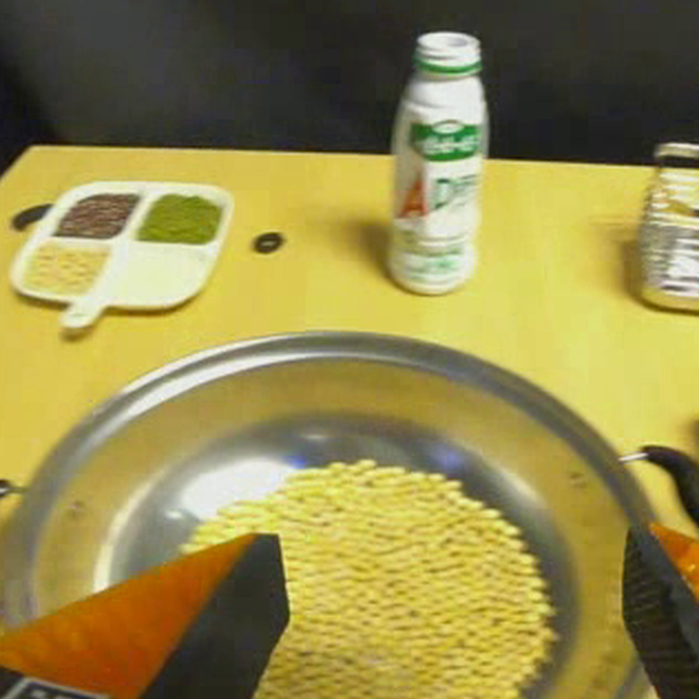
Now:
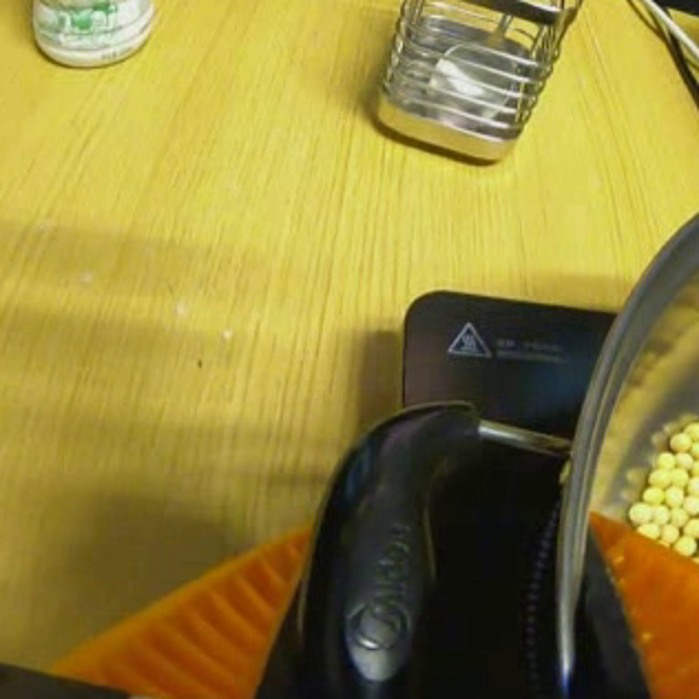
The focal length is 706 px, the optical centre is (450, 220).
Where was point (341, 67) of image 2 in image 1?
[599, 267]
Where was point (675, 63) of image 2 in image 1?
out of view
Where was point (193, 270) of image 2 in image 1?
[588, 409]
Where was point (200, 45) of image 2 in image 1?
[503, 263]
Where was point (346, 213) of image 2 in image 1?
[657, 359]
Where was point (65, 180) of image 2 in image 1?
hidden
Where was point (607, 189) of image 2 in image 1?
out of view
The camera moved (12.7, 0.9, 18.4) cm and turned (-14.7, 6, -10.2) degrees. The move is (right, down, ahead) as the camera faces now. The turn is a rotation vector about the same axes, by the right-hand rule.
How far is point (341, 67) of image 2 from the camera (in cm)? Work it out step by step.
Match in image 1: (599, 267)
Lens distortion: too large to triangulate
Estimated depth ≈ 38.0 cm
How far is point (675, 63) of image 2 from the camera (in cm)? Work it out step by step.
Match in image 1: out of view, so can't triangulate
Estimated depth ≈ 48.4 cm
